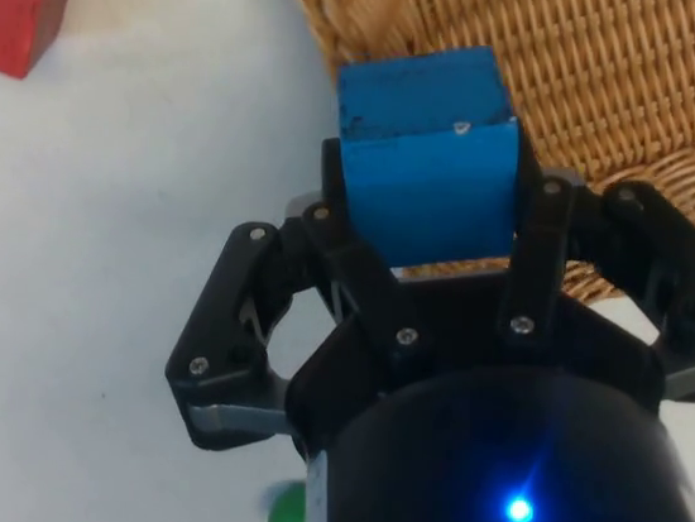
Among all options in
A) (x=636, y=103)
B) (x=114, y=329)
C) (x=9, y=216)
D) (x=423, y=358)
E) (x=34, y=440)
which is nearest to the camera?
(x=423, y=358)

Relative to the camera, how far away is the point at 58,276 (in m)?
0.415

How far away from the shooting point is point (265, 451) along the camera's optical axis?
502 mm

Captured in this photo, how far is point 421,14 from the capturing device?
321 millimetres

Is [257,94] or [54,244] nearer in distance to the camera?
[257,94]

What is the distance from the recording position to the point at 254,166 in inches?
14.77

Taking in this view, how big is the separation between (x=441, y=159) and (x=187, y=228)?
0.775ft

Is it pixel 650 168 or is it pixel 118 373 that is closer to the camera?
pixel 650 168

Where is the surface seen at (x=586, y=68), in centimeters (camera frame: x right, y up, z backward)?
(10.2, 8.2, -33.3)

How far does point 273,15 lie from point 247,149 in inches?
2.61

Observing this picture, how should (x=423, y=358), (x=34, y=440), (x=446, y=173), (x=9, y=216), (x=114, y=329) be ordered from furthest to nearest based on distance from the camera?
(x=34, y=440) > (x=114, y=329) > (x=9, y=216) > (x=446, y=173) > (x=423, y=358)

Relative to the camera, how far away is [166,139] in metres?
0.367

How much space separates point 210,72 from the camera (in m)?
0.347

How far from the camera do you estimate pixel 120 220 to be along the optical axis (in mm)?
393

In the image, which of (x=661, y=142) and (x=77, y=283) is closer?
(x=661, y=142)

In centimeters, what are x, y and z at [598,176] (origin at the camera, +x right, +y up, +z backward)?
(11.8, 4.0, -36.6)

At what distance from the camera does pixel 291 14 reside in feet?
1.090

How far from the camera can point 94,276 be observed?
415 millimetres

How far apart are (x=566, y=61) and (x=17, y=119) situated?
9.83 inches

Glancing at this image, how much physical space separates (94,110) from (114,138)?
0.051ft

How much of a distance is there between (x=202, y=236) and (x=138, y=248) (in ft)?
0.116

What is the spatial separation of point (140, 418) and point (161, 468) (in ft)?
0.160

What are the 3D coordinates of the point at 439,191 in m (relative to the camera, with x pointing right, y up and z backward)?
(0.023, 0.017, -0.191)
